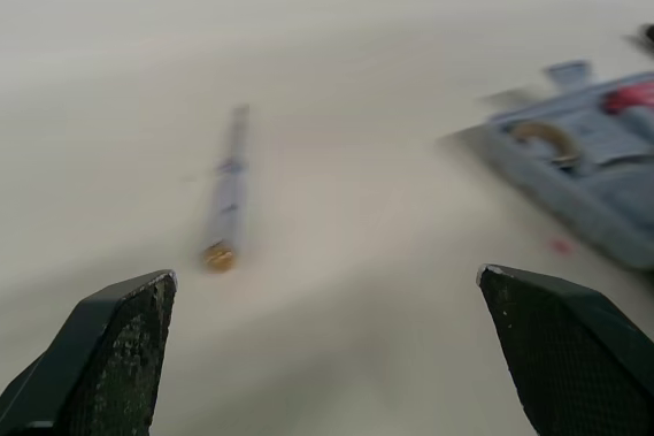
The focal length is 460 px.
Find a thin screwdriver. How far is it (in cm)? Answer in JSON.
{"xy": [227, 203], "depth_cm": 19.7}
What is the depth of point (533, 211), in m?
0.226
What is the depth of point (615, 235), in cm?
21.0
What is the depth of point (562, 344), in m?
0.075
